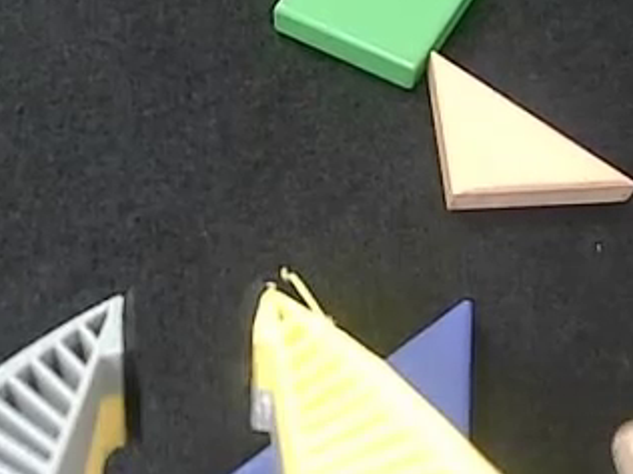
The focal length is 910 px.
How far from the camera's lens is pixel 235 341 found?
175 millimetres

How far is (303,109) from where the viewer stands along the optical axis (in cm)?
19.8

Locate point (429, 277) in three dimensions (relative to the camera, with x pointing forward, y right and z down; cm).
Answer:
(18.2, 2.1, 0.8)

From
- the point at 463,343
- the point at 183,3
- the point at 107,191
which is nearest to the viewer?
the point at 463,343

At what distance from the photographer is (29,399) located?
0.099 meters

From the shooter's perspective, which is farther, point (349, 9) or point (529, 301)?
point (349, 9)

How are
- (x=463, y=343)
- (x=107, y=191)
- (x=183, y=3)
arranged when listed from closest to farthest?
(x=463, y=343)
(x=107, y=191)
(x=183, y=3)

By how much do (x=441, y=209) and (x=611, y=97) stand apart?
0.045 metres

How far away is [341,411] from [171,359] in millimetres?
67

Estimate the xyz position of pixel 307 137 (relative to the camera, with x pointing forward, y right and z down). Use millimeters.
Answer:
(196, -2, -21)

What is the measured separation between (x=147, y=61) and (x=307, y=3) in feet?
0.126

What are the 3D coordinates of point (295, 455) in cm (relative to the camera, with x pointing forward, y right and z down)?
(10.7, -0.3, 2.5)

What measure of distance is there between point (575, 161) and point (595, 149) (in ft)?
0.037

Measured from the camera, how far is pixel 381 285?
0.181 metres

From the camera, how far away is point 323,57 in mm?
205

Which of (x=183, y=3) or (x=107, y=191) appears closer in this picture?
(x=107, y=191)

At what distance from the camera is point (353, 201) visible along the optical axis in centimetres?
18.9

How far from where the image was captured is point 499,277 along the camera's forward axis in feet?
0.598

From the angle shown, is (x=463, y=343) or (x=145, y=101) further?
(x=145, y=101)

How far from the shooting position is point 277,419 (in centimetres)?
11.6

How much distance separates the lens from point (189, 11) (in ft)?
0.689
